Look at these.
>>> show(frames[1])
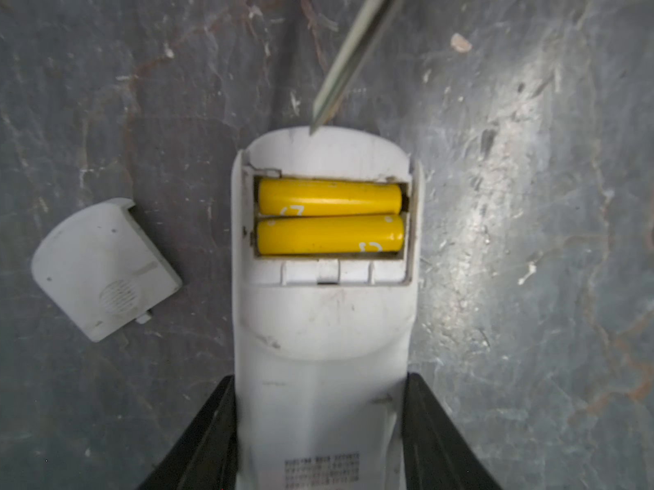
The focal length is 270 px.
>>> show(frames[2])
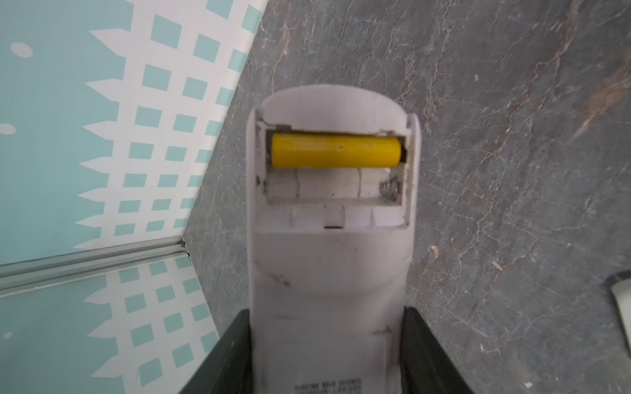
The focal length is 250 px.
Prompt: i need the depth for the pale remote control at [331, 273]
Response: Roughly 81 mm.

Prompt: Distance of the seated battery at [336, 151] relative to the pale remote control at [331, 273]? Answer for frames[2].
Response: Roughly 37 mm.

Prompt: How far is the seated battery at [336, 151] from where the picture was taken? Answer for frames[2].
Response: Roughly 78 mm.

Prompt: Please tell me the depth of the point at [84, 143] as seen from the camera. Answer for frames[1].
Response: Roughly 102 mm.

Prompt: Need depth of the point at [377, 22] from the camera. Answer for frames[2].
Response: Roughly 210 mm.

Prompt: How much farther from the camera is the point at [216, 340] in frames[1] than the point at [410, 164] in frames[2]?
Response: 33 mm.

